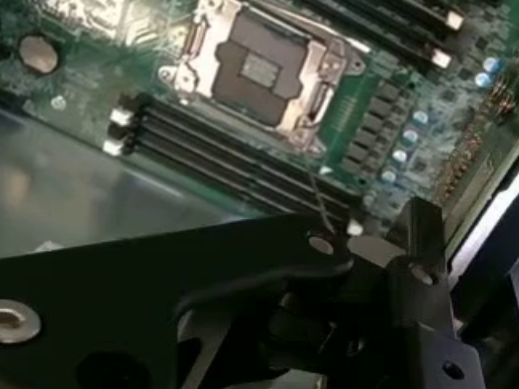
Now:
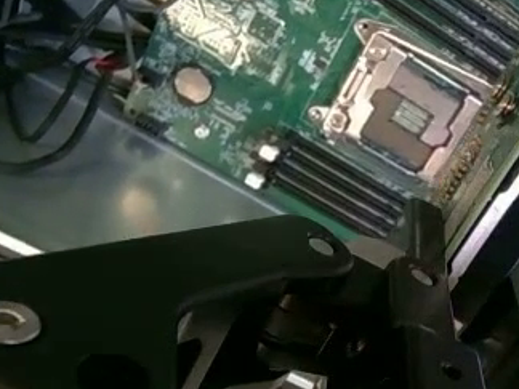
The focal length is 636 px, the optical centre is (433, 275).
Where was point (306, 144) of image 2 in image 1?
[163, 108]
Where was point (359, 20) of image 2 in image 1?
out of view
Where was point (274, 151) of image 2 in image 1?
[126, 114]
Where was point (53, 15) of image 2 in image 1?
out of view
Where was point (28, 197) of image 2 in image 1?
out of view
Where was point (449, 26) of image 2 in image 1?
out of view
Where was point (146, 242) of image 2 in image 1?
on the gripper
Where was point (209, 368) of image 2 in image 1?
on the gripper
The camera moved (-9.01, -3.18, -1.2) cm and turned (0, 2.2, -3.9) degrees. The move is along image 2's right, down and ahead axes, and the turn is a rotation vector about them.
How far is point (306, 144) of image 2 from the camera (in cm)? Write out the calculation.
Match in image 1: (163, 108)
Lens distortion: small
Corrected for the turn = (163, 108) rotated by (0, -2.2, 3.9) degrees = (146, 86)
Disparity in x = 146 - 306 = -160 px
Pixels from centre = 146 - 433 = -287 px
Depth = (focal length * move right - pixels from centre * move ahead) / disparity = (636 * (-9.01) - (-287) * (-1.2)) / (-160) = (-5730.36 - 344.4) / (-160) = -6074.76 / (-160) = 38.0 cm
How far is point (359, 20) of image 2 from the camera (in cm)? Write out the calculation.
Match in image 1: out of view, so can't triangulate
Depth by eye ~ 33.8 cm
